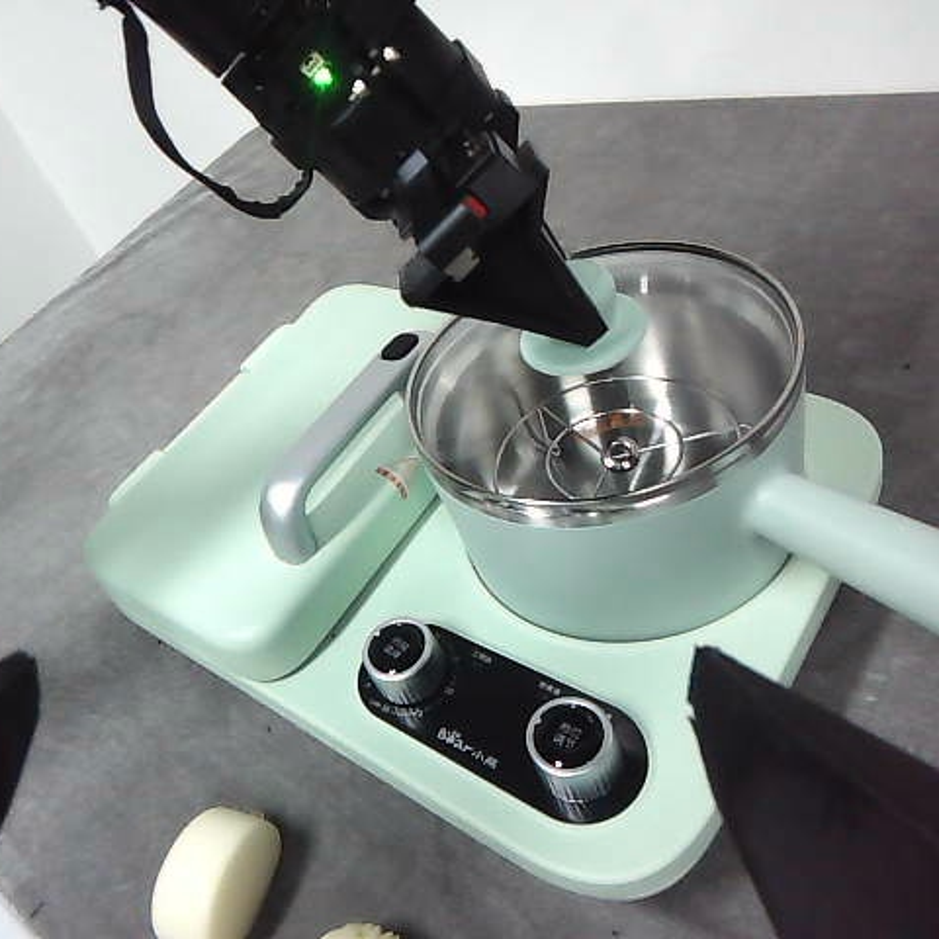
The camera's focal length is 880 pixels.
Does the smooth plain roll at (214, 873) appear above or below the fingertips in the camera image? below
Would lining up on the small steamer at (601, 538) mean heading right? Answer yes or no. yes
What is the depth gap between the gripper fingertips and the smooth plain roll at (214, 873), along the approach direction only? about 0.188 m
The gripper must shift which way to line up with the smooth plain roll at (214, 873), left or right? left
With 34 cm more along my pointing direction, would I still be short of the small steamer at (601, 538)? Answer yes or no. no
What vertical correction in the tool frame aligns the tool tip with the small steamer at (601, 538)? 0.070 m down
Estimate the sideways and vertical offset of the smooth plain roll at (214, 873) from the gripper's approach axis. 0.064 m left; 0.229 m down
